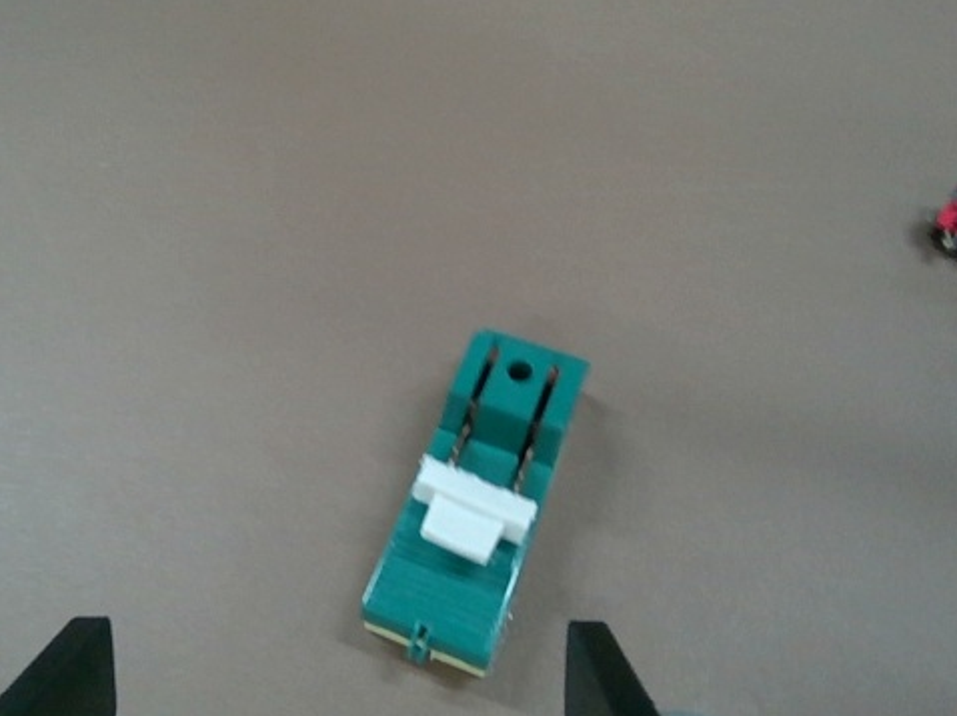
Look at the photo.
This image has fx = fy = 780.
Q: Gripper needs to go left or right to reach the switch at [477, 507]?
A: right
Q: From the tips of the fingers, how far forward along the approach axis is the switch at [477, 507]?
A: approx. 7.8 centimeters
